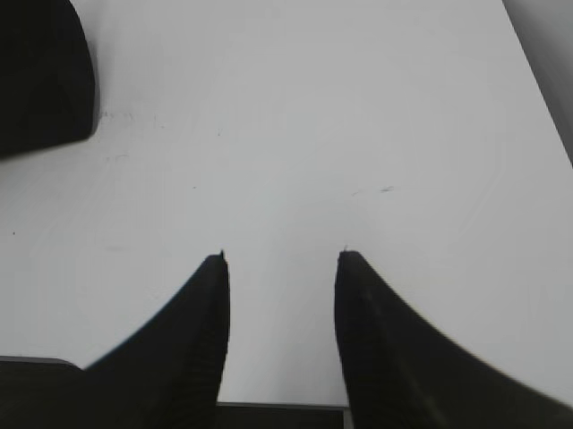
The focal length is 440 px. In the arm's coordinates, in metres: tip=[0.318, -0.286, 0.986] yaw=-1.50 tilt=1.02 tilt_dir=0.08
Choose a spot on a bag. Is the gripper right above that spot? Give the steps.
Bag: pixel (40, 72)
Where the gripper would land: (283, 406)
Gap right in the image: about -0.178 m
Gap up in the image: about 0.219 m
Image right, in the arm's axes = (cos(yaw), sin(yaw)) = (cos(-1.50), sin(-1.50)) = (0.071, -0.997)
Image up, in the arm's axes = (-sin(yaw), cos(yaw)) = (0.997, 0.071)
Move = gap right * image right + gap up * image up = -0.178 * (0.071, -0.997) + 0.219 * (0.997, 0.071) = (0.206, 0.193) m
Target = tip + move = (0.318, -0.286) + (0.206, 0.193) = (0.524, -0.093) m
Distance to move = sqrt(0.206^2 + 0.193^2) = 0.282 m
Lined up (within 0.02 m)? 0.282 >= 0.02, so no
